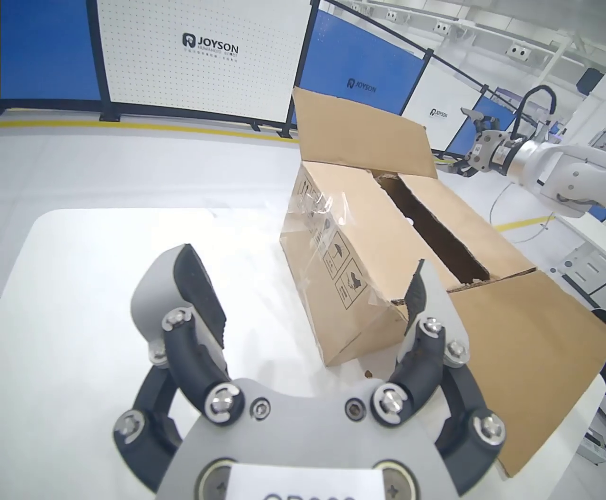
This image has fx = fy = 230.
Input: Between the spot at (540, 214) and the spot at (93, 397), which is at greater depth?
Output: It's the spot at (540, 214).
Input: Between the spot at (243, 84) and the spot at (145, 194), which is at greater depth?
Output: It's the spot at (243, 84).
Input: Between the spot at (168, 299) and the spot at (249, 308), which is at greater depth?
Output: It's the spot at (249, 308).
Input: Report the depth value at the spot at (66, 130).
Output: Roughly 136 cm.
